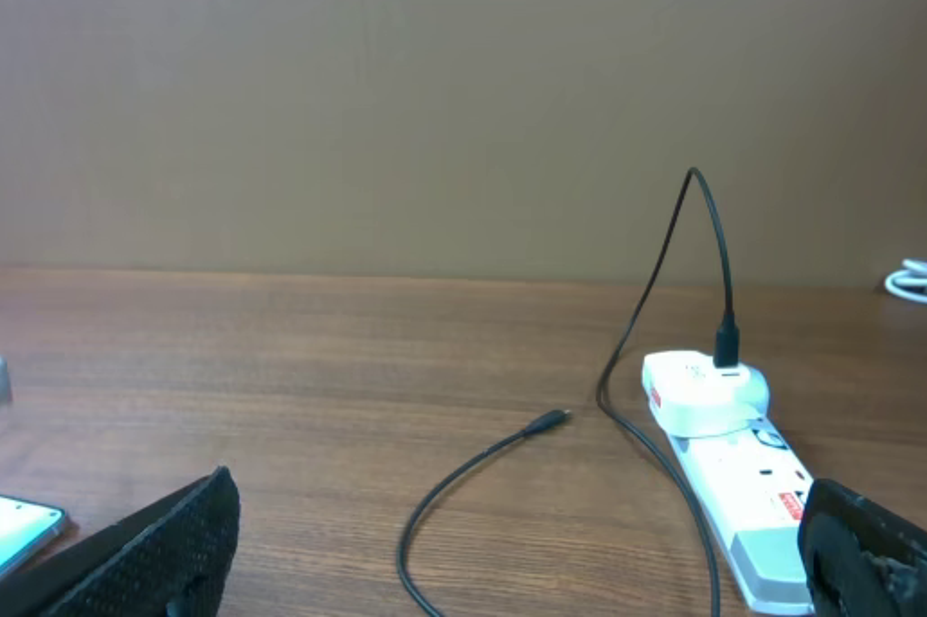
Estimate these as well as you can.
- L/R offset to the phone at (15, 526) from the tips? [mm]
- left by 287mm
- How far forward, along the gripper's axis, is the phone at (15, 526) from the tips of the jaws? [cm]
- 16.9cm
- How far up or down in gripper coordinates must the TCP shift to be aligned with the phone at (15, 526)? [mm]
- down by 186mm
